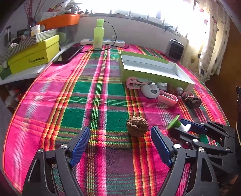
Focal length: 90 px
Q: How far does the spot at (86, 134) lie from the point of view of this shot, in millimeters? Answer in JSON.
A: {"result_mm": 100}
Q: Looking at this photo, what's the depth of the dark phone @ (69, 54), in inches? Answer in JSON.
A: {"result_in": 11.1}
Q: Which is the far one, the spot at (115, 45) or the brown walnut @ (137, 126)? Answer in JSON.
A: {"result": "spot at (115, 45)"}
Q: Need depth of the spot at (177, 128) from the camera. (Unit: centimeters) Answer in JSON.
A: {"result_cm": 12.1}
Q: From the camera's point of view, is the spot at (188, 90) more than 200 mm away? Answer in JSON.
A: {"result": true}
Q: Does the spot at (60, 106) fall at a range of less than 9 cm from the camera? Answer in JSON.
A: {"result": false}
